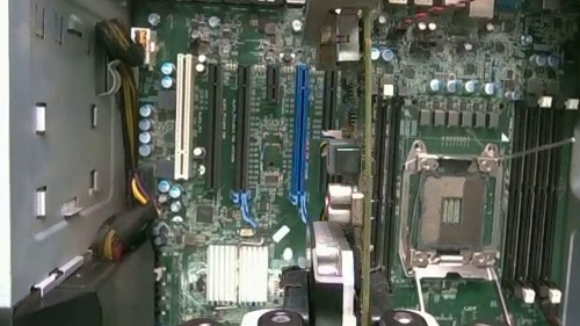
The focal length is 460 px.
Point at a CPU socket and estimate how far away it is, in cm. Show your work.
Position in the image: (451, 193)
Endpoints: (447, 274), (453, 154)
Size in the image = √((453 - 447)² + (274 - 154)²) = 120 px
Actual size ≈ 8.9 cm
Depth = focal length × actual size / size in the image = 460 × 8.9 / 120 = 34.1 cm
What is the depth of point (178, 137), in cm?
31.3
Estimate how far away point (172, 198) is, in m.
0.327
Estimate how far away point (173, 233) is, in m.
0.330
